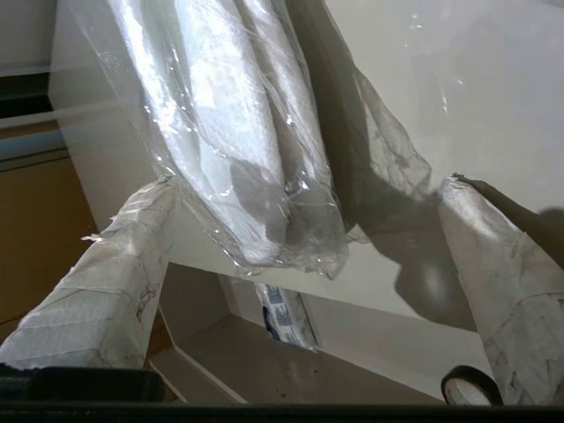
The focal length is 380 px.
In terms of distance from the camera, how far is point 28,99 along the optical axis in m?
0.92

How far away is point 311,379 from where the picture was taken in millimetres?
567

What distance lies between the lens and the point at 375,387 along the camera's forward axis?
48.7 cm

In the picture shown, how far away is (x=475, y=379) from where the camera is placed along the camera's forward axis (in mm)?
370

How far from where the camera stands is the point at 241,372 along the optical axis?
650mm

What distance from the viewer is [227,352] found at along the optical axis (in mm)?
740

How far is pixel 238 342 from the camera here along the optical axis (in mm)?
758
